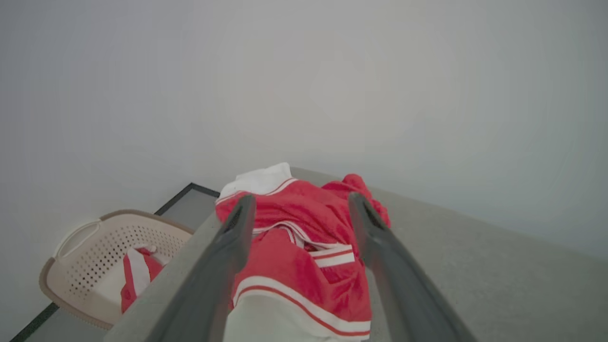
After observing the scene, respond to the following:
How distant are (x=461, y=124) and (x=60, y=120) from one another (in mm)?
786

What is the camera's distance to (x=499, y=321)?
25.1 centimetres

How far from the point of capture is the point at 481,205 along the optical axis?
536 millimetres

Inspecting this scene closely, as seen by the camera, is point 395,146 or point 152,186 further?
point 152,186

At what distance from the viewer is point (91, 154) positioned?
0.507 m

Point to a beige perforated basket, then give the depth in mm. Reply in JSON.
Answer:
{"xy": [76, 280], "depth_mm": 509}

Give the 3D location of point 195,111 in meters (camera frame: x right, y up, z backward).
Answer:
(-0.314, 0.159, -0.685)

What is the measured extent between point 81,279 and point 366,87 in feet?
2.553

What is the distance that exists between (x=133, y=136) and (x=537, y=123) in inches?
35.34

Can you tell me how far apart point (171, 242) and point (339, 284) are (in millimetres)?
583

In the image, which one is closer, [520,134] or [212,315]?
[212,315]

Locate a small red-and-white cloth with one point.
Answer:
[135, 278]

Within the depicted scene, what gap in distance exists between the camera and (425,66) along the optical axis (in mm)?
423

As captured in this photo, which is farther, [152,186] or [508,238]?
[152,186]

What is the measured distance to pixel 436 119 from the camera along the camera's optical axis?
0.467m

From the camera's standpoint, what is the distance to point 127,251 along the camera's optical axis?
0.627 meters

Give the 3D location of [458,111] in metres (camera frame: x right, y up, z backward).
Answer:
(0.303, 0.104, -0.447)

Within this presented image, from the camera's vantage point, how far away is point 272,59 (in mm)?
510

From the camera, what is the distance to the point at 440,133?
1.573ft
